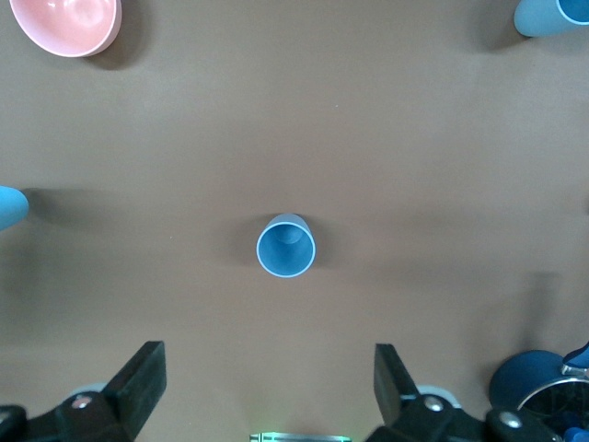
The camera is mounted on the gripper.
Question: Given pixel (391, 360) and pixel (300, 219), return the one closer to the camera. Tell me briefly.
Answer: Pixel (391, 360), by the look of it.

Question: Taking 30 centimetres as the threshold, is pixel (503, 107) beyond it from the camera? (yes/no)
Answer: yes

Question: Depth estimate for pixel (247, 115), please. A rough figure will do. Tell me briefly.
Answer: 53 centimetres, roughly.

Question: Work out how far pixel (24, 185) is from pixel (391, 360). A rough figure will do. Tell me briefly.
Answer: Best guess: 65 centimetres.

